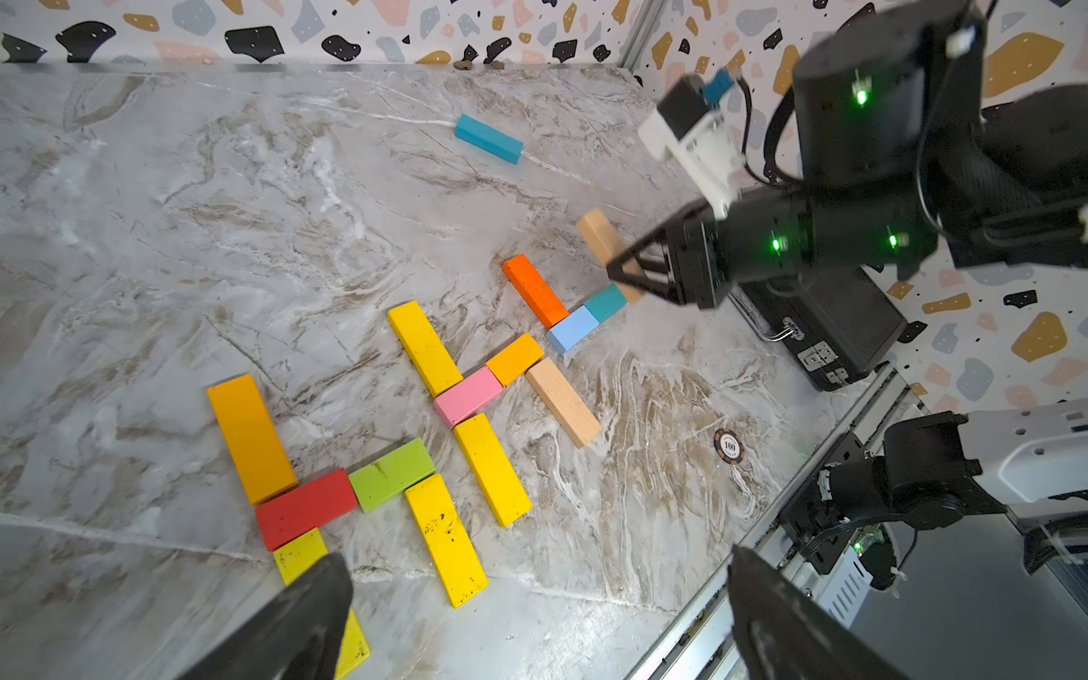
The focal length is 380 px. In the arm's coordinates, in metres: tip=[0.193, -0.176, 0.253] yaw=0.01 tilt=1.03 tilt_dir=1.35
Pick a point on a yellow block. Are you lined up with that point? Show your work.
Yellow block: pixel (447, 539)
Spot straight below the gripper: (429, 583)
Error right in the picture: about 0.009 m
Error up in the picture: about 0.028 m
Picture right, in the arm's axes = (cos(yaw), sin(yaw)) = (cos(0.01), sin(0.01)) = (1.000, 0.010)
Picture up, in the arm's axes = (-sin(yaw), cos(yaw)) = (-0.010, 1.000)
Move = error right * picture right + error up * picture up = 0.009 * (1.000, 0.010) + 0.028 * (-0.010, 1.000) = (0.009, 0.028) m
Target = tip + move = (0.193, -0.176) + (0.009, 0.028) = (0.202, -0.148) m
Distance to move = sqrt(0.009^2 + 0.028^2) = 0.029 m
Lined up (within 0.02 m)? 0.029 >= 0.02, so no
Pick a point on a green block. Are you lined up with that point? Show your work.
Green block: pixel (406, 466)
Spot straight below the gripper: (429, 583)
Error right in the picture: about -0.030 m
Error up in the picture: about 0.078 m
Picture right, in the arm's axes = (cos(yaw), sin(yaw)) = (cos(0.01), sin(0.01)) = (1.000, 0.010)
Picture up, in the arm's axes = (-sin(yaw), cos(yaw)) = (-0.010, 1.000)
Move = error right * picture right + error up * picture up = -0.030 * (1.000, 0.010) + 0.078 * (-0.010, 1.000) = (-0.031, 0.078) m
Target = tip + move = (0.193, -0.176) + (-0.031, 0.078) = (0.162, -0.098) m
Distance to move = sqrt((-0.031)^2 + 0.078^2) = 0.084 m
Lined up (within 0.02 m)? 0.084 >= 0.02, so no
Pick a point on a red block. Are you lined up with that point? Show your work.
Red block: pixel (319, 501)
Spot straight below the gripper: (429, 583)
Error right in the picture: about -0.087 m
Error up in the picture: about 0.049 m
Picture right, in the arm's axes = (cos(yaw), sin(yaw)) = (cos(0.01), sin(0.01)) = (1.000, 0.010)
Picture up, in the arm's axes = (-sin(yaw), cos(yaw)) = (-0.010, 1.000)
Move = error right * picture right + error up * picture up = -0.087 * (1.000, 0.010) + 0.049 * (-0.010, 1.000) = (-0.087, 0.048) m
Target = tip + move = (0.193, -0.176) + (-0.087, 0.048) = (0.106, -0.128) m
Distance to move = sqrt((-0.087)^2 + 0.048^2) = 0.099 m
Lined up (within 0.02 m)? 0.099 >= 0.02, so no
